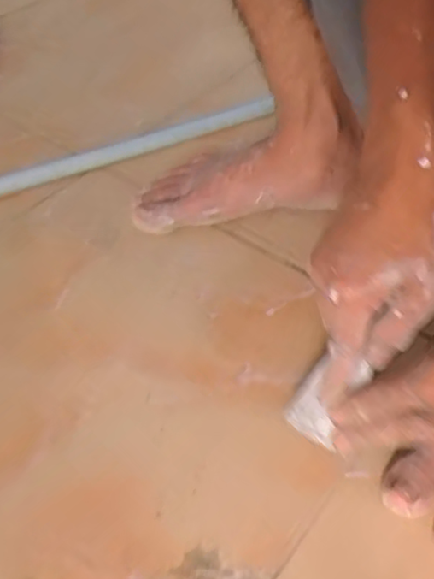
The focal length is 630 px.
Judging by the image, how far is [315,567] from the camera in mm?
407

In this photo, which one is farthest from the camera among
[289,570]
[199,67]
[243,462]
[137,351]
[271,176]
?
[199,67]

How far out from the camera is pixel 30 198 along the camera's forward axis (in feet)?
2.145

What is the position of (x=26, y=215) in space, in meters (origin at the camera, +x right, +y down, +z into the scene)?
(-0.190, -0.074, 0.633)

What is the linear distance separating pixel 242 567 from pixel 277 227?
0.312m

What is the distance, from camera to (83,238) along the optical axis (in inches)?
24.03

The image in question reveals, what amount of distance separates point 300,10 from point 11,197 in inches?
13.57

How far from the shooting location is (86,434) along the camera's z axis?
18.89 inches

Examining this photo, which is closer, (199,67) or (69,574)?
(69,574)

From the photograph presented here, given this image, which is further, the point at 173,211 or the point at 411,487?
the point at 173,211

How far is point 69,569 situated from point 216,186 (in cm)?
34.2

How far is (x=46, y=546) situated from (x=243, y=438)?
0.146 meters

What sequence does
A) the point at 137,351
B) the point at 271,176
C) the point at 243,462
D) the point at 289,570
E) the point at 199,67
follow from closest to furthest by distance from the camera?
the point at 289,570
the point at 243,462
the point at 137,351
the point at 271,176
the point at 199,67

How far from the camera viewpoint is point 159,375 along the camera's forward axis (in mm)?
511

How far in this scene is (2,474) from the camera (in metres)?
0.458

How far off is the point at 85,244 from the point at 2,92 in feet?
1.023

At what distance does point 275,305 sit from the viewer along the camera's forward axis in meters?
0.547

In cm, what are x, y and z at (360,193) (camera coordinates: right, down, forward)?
(9.3, -6.3, 40.5)

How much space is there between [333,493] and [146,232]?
0.979 feet

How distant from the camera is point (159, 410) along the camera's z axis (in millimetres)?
488

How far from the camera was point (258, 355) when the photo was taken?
0.511 metres

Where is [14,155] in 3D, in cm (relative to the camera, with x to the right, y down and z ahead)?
(-24.1, -16.0, 74.9)

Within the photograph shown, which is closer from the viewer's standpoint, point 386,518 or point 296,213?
point 386,518
